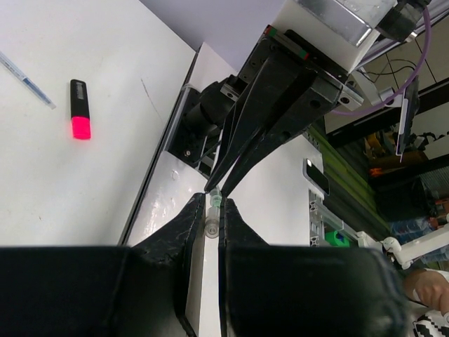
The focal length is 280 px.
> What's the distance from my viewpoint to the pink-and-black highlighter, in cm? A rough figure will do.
43 centimeters or so.
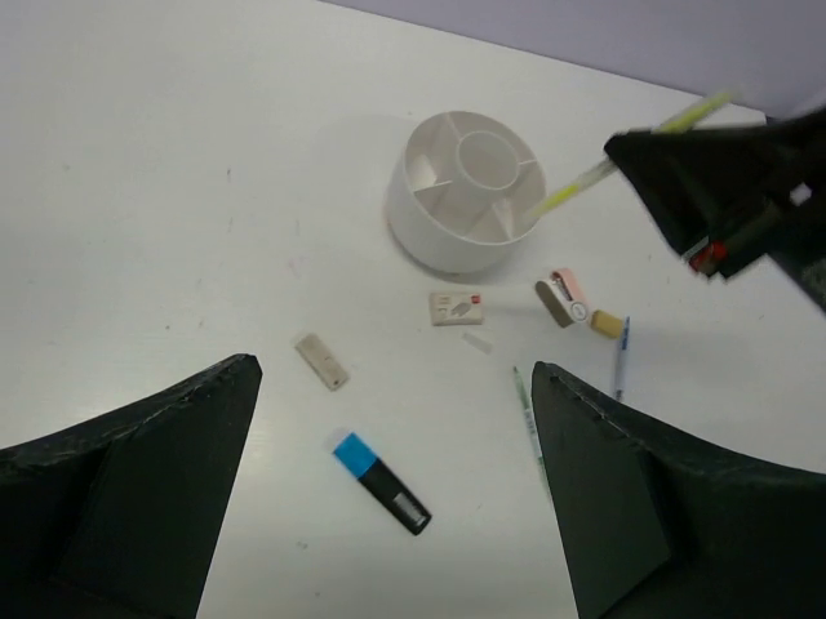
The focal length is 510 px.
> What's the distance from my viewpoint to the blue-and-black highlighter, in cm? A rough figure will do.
44 centimeters or so.
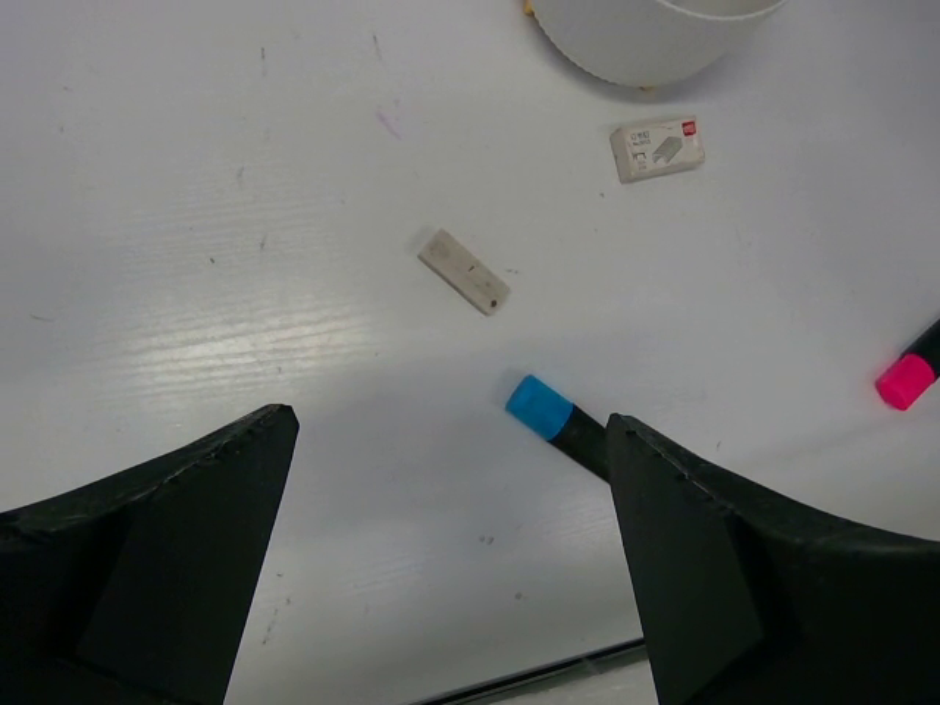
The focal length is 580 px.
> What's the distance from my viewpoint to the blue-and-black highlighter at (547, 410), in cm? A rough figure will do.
33 centimeters or so.
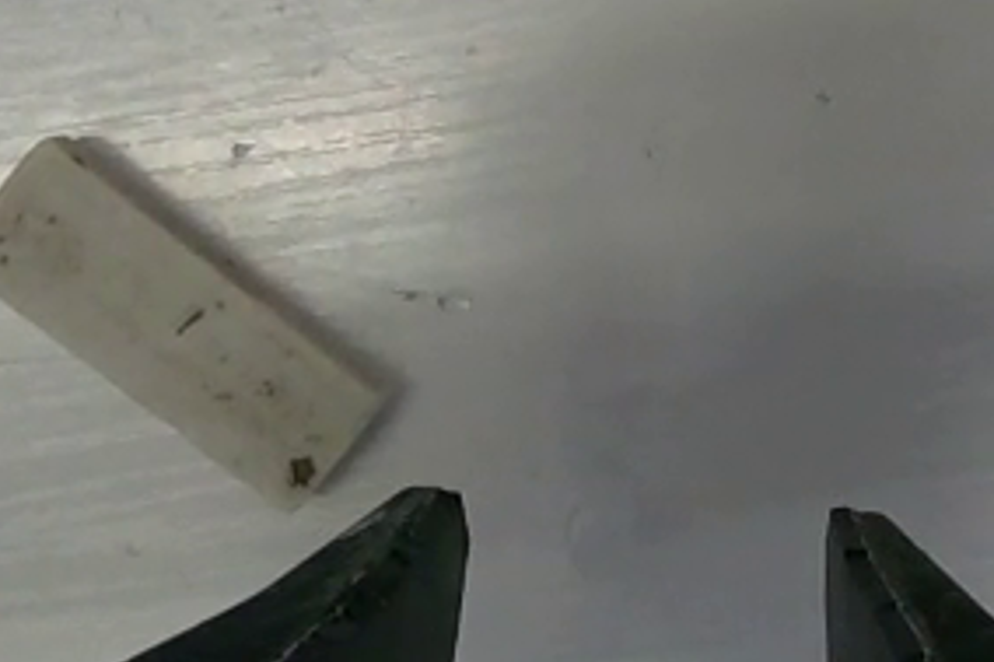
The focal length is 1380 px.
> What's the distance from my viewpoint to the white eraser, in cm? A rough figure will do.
17 centimeters or so.
